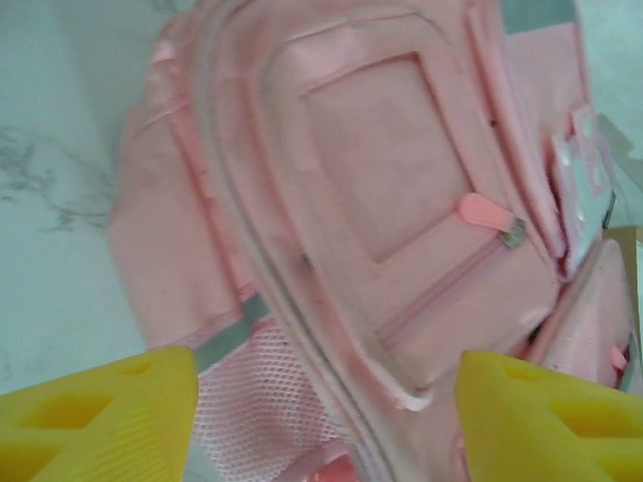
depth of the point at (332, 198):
173 mm
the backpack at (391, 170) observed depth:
194 mm
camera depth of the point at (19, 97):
196 mm
